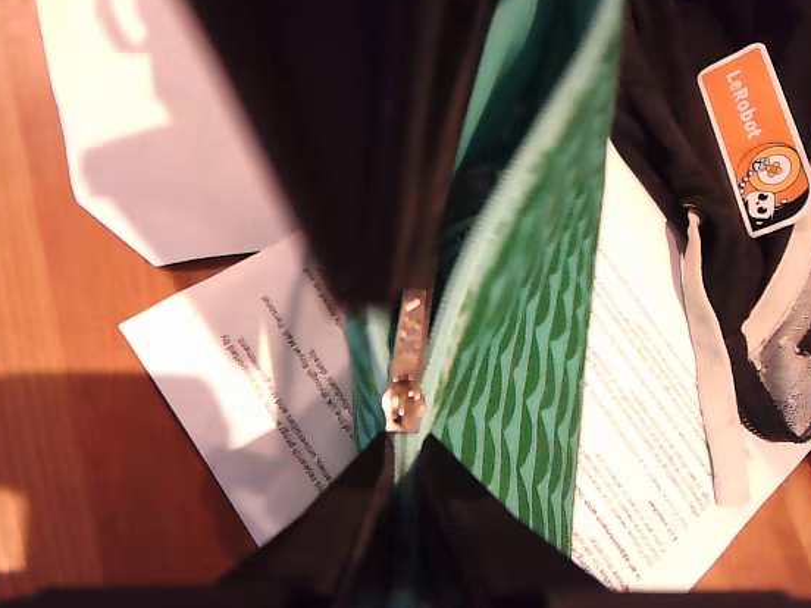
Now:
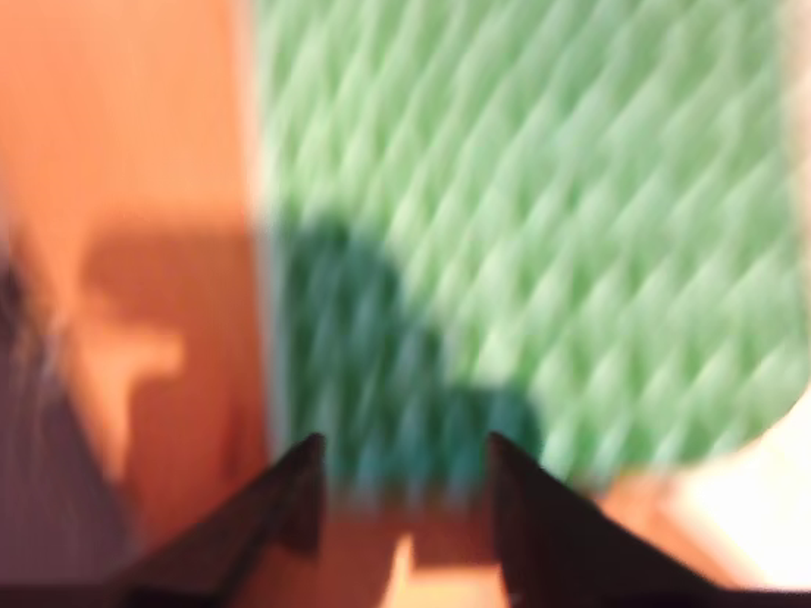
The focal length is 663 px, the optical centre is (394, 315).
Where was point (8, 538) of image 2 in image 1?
out of view
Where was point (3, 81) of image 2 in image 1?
out of view
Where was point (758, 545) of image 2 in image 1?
out of view
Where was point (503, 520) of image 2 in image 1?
on the gripper
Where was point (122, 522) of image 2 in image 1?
out of view
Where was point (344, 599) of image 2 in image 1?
out of view
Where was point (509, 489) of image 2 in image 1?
on the gripper
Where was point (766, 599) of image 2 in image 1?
on the gripper
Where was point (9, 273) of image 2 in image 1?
out of view
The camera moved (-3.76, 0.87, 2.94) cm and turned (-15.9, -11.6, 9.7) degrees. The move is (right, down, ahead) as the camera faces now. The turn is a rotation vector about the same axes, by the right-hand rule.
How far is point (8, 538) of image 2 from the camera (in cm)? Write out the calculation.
In image 1: out of view, so can't triangulate
Estimated depth ≈ 19.4 cm
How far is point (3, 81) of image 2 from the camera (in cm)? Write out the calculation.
In image 1: out of view, so can't triangulate
Estimated depth ≈ 20.2 cm
